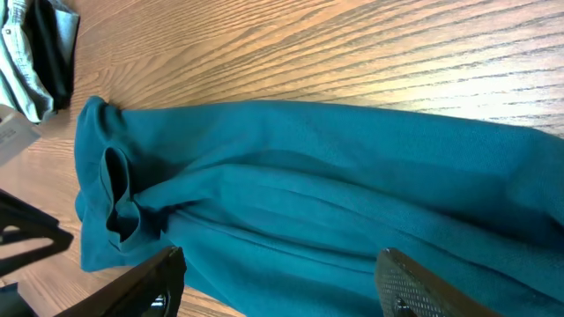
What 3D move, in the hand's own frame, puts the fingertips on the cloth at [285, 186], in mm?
Right 4 millimetres, down 55 millimetres and forward 144 millimetres.
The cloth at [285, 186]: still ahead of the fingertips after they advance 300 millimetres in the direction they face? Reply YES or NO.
NO.
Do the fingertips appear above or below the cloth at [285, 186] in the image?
Below.
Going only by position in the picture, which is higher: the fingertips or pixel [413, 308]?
The fingertips.
